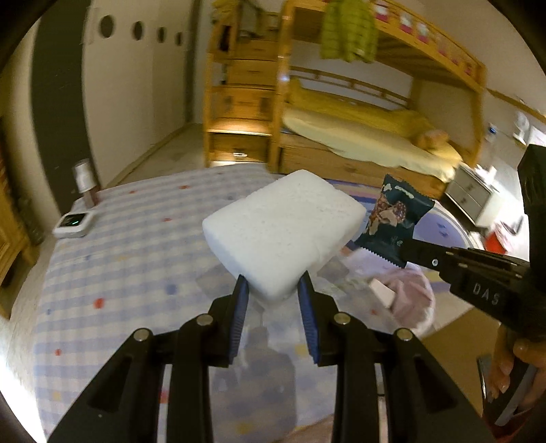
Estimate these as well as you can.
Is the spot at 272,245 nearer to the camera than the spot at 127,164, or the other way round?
the spot at 272,245
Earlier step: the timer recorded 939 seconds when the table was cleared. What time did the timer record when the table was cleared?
The timer recorded 939 seconds.
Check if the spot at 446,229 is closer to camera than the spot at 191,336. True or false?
false
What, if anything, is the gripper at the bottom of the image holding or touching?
A white, rounded block-like object
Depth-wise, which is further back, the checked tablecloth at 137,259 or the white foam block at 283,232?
the checked tablecloth
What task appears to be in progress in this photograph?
Items appear to be being picked up and handled over a table with grippers.
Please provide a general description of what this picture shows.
A dark two-fingered gripper holds a white object above a table with a pale checked surface, while a hand on the right operates another black device near a dark patterned item, with a wooden bunk bed in the background.
